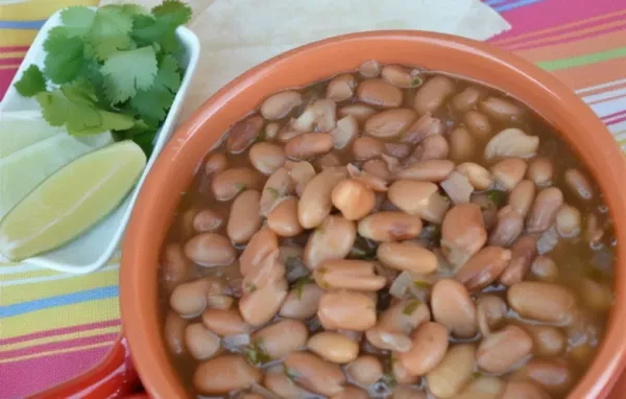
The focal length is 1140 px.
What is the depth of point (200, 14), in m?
0.33
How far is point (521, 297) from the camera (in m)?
0.25
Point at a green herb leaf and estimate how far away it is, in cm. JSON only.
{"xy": [128, 73], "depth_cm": 30.3}
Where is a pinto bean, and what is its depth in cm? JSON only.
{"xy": [542, 302], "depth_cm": 24.9}
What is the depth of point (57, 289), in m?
0.30
